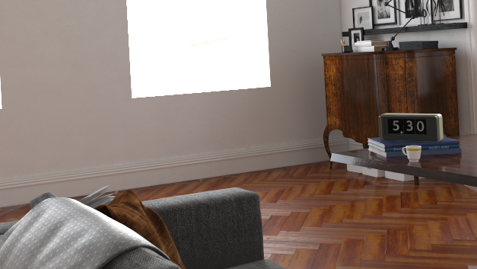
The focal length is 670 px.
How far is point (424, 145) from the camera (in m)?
3.232
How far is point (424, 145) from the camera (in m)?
3.232
